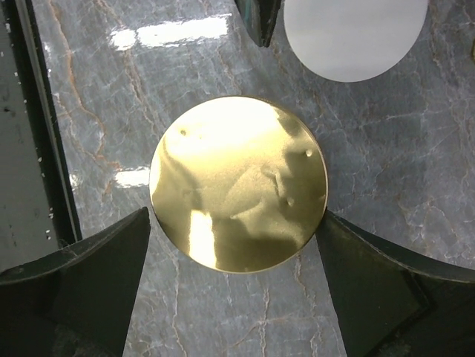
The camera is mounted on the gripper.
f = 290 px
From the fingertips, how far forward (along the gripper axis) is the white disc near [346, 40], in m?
~0.095m
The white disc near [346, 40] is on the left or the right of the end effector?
Right
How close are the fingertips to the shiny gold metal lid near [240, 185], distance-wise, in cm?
~3.0cm
